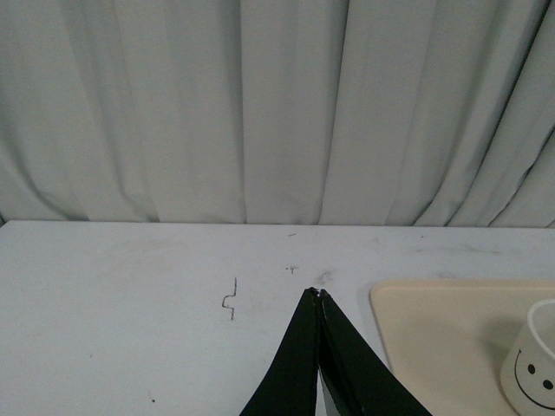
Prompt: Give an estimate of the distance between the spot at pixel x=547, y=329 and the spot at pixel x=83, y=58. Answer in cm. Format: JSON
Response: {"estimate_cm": 57.7}

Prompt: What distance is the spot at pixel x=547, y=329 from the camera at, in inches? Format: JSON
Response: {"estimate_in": 12.8}

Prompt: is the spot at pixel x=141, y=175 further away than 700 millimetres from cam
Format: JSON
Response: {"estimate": false}

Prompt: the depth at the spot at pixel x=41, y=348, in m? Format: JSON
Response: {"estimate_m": 0.367}

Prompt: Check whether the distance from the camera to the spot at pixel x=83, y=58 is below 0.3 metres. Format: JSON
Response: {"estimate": false}

